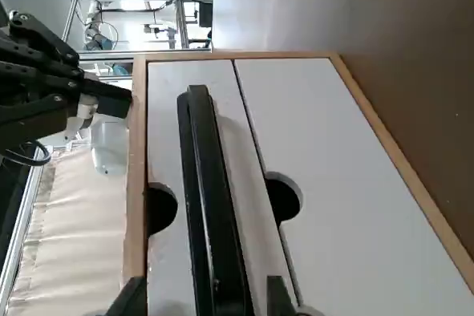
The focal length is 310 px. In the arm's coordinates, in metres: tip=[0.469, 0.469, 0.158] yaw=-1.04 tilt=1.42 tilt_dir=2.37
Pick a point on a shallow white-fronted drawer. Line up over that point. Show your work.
Shallow white-fronted drawer: pixel (321, 191)
Where the gripper would land: (245, 280)
Error right in the image: about -0.056 m (measured parallel to the ground, though from here the point appears right of the landing spot)
Error up in the image: about 0.019 m
Image right, in the arm's axes = (cos(yaw), sin(yaw)) = (cos(-1.04), sin(-1.04)) = (0.506, -0.862)
Image up, in the arm's axes = (-sin(yaw), cos(yaw)) = (0.862, 0.506)
Move = error right * image right + error up * image up = -0.056 * (0.506, -0.862) + 0.019 * (0.862, 0.506) = (-0.012, 0.058) m
New position = tip + move = (0.469, 0.469) + (-0.012, 0.058) = (0.457, 0.527) m
Distance to move = sqrt((-0.012)^2 + 0.058^2) = 0.059 m
Lined up before the move (within 0.02 m)? 0.059 >= 0.02, so no
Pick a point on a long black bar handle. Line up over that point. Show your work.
Long black bar handle: pixel (208, 224)
Where the gripper would land: (245, 280)
Error right in the image: about -0.010 m
Error up in the image: about 0.029 m
Image right, in the arm's axes = (cos(yaw), sin(yaw)) = (cos(-1.04), sin(-1.04)) = (0.506, -0.862)
Image up, in the arm's axes = (-sin(yaw), cos(yaw)) = (0.862, 0.506)
Move = error right * image right + error up * image up = -0.010 * (0.506, -0.862) + 0.029 * (0.862, 0.506) = (0.020, 0.023) m
New position = tip + move = (0.469, 0.469) + (0.020, 0.023) = (0.489, 0.492) m
Distance to move = sqrt(0.020^2 + 0.023^2) = 0.030 m
Lined up before the move (within 0.02 m)? 0.030 >= 0.02, so no
